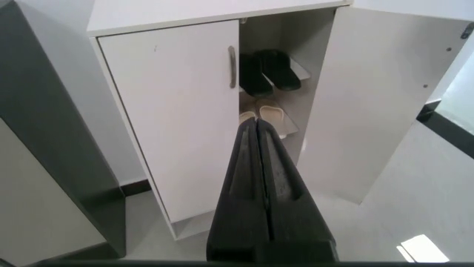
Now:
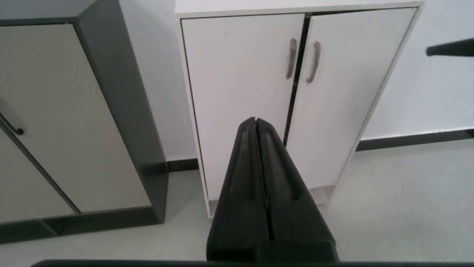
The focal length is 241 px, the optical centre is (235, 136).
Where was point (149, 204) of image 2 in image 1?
[104, 240]
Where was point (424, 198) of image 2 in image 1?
[380, 181]
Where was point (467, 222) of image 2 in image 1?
[418, 196]
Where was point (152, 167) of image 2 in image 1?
[102, 197]
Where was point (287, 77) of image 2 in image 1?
[231, 86]
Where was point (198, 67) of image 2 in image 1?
[130, 88]
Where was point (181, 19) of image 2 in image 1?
[98, 37]
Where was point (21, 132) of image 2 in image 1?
out of view
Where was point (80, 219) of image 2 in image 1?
out of view
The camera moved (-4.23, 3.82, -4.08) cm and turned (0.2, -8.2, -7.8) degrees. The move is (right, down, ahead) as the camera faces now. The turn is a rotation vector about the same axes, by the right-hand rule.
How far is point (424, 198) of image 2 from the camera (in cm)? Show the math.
Match in image 1: (380, 181)
Lens distortion: small
With the camera's turn undone = (380, 181) rotated by (-0.2, 8.2, 7.8) degrees = (423, 210)
Disparity in y = 210 − 198 = 12 px
Pixels from centre = 210 − 136 = 74 px
Depth = (focal length × move down − pixels from centre × move ahead) / disparity = (241 × 3.82 − 74 × (-4.08)) / 12 = (920.62 − (-301.92)) / 12 = 1222.54 / 12 = 101.9 cm
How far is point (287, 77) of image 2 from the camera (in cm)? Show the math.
Match in image 1: (231, 86)
Lens distortion: small
With the camera's turn undone = (231, 86) rotated by (-0.2, 8.2, 7.8) degrees = (272, 89)
Disparity in x = 272 − 287 = -15 px
Pixels from centre = 272 − 235 = 37 px
Depth = (focal length × move right − pixels from centre × move ahead) / disparity = (241 × (-4.23) − 37 × (-4.08)) / (-15) = (-1019.43 − (-150.96)) / (-15) = -868.47 / (-15) = 57.9 cm
